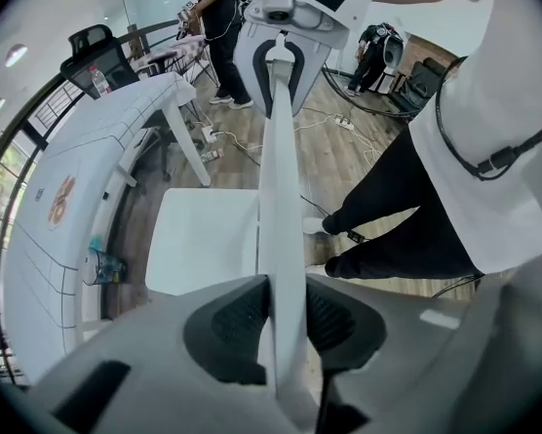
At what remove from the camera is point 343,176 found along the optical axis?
45.63 inches

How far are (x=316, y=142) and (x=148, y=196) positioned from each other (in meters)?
1.547

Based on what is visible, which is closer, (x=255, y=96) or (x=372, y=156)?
(x=255, y=96)

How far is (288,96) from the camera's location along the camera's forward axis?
0.137 m

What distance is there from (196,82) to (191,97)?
7.023 feet

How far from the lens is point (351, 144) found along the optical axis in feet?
4.323

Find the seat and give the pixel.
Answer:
[200,241]

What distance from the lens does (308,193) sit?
42.32 inches

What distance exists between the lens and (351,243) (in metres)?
0.962

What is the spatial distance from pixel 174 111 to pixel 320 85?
248.2 centimetres

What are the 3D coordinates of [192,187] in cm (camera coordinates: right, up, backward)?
(-59.9, 21.6, -103.6)

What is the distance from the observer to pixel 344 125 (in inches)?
54.79

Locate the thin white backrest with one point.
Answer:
[281, 201]

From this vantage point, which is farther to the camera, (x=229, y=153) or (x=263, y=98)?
(x=229, y=153)

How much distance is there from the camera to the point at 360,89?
1.838m

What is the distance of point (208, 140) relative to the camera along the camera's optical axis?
46.29 inches

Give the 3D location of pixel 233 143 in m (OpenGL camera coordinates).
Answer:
(-0.340, 0.649, -1.203)

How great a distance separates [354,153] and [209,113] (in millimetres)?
1624

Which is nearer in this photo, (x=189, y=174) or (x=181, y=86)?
(x=181, y=86)
